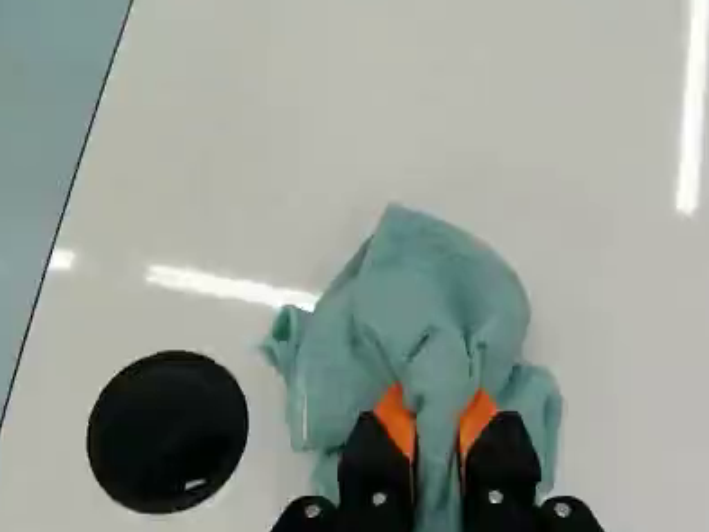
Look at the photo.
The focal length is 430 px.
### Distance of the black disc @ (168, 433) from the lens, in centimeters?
25.5 centimeters.

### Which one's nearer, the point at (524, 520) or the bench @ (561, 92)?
The point at (524, 520).

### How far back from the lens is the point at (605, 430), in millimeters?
215 millimeters.

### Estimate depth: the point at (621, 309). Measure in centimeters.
23.6 centimeters.

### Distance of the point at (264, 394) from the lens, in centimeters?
25.5 centimeters.

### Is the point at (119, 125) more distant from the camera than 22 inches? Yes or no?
No.

